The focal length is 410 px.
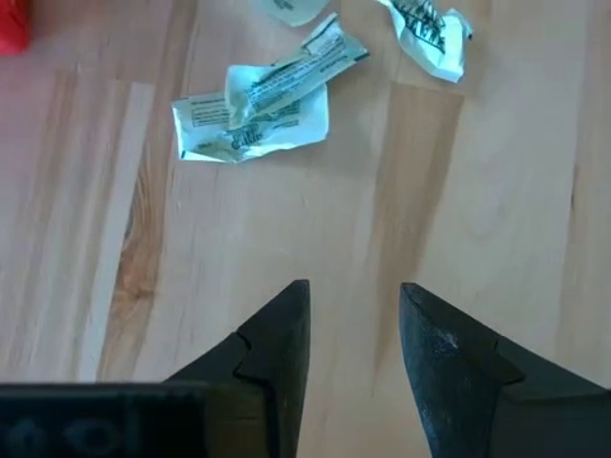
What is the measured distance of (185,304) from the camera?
159mm

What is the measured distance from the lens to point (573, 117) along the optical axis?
16.9cm

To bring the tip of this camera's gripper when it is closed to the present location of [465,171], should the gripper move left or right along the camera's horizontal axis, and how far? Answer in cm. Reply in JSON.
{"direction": "right", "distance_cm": 5.1}

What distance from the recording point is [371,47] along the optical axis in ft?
0.558

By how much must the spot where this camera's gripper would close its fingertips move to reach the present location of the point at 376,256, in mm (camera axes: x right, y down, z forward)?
(13, -9, 53)

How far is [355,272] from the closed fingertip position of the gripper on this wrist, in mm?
53

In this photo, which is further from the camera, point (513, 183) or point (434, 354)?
point (513, 183)

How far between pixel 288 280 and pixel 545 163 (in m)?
0.117

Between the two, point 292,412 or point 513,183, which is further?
point 513,183

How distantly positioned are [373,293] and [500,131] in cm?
8.6

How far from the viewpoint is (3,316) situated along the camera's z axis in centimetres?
15.7

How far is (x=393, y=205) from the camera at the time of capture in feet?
0.538

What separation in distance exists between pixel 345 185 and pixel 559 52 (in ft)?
0.361

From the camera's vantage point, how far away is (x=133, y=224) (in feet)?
0.530

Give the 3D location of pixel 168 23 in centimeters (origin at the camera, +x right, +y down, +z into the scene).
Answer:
(-5.5, -8.3, 16.9)

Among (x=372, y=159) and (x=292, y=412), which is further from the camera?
(x=372, y=159)

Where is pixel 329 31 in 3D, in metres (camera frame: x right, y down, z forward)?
(0.009, -0.077, 0.161)

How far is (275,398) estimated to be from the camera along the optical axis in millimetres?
67

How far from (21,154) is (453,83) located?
6.89 inches

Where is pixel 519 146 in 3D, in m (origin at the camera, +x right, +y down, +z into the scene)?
(0.089, -0.034, 0.167)

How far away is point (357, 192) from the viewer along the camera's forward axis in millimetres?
164

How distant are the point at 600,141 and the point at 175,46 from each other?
0.181 metres

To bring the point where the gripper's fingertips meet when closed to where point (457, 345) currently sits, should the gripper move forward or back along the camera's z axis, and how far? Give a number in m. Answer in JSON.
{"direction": "back", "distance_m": 0.038}

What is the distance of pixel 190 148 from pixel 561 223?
15.2cm

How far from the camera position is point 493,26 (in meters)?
0.172
